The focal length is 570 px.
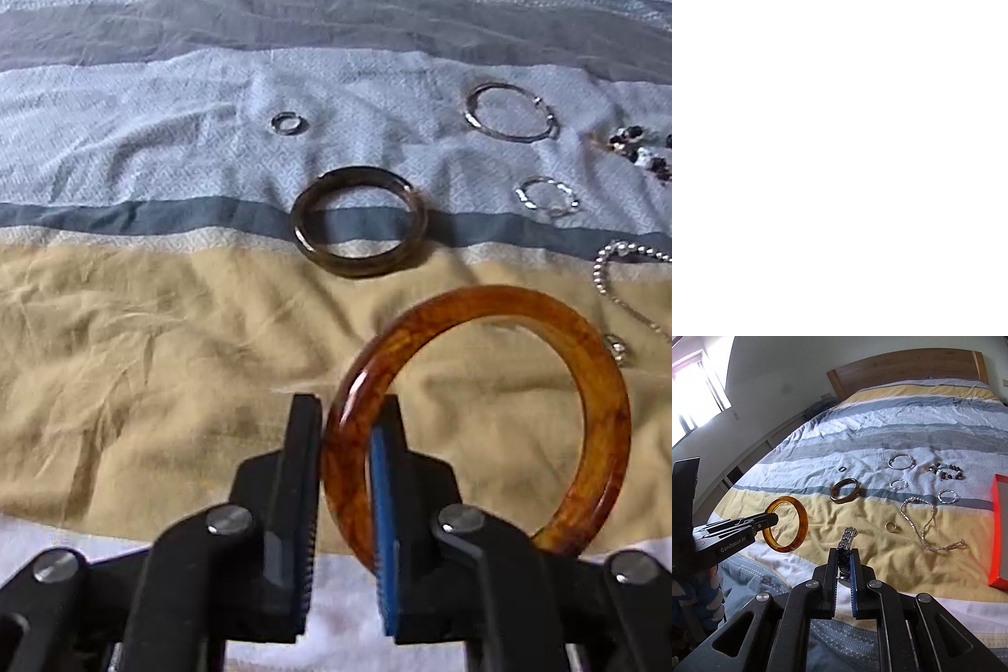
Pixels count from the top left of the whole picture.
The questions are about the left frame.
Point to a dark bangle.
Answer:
(359,232)

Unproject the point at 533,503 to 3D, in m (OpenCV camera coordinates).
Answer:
(0.083, 0.074, 0.224)

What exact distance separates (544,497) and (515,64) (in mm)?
352

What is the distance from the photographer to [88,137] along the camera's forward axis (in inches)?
14.06

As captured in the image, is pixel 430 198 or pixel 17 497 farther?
pixel 430 198

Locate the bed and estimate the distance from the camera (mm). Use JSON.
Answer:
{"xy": [4, 325], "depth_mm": 272}

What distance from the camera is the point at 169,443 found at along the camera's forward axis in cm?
23.9

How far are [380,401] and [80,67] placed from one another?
0.45 meters

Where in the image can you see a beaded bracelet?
(652, 161)

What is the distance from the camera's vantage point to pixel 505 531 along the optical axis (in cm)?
7.9

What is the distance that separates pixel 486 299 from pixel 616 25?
0.54 meters

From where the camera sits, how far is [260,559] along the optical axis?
3.15 inches

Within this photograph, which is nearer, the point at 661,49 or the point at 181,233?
the point at 181,233

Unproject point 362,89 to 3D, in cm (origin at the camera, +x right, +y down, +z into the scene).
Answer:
(2.0, -18.2, 39.1)

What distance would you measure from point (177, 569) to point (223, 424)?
0.564 feet

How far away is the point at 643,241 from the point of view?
1.018 ft

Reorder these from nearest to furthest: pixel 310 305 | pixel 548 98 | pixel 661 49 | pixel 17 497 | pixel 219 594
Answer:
pixel 219 594, pixel 17 497, pixel 310 305, pixel 548 98, pixel 661 49

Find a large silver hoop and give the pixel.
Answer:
(508, 111)

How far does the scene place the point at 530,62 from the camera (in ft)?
1.35

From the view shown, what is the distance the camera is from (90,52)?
17.16 inches

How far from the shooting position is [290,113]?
0.36m

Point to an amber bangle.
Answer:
(575, 369)
